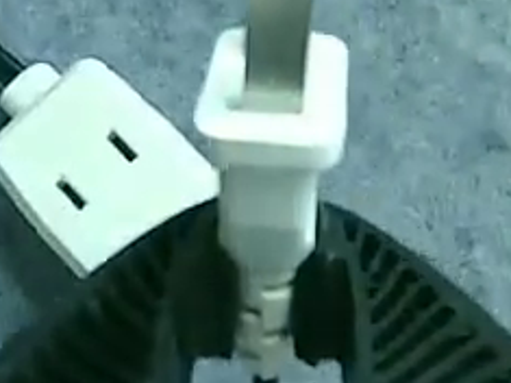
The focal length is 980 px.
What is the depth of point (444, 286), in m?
0.111
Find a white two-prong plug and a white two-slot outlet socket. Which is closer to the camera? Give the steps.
White two-prong plug: at (275, 101), depth ≈ 9.7 cm
White two-slot outlet socket: at (101, 162), depth ≈ 17.5 cm
Depths: 9.7 < 17.5
Closer: white two-prong plug
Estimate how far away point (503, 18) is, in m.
0.204
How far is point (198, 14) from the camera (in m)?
0.200
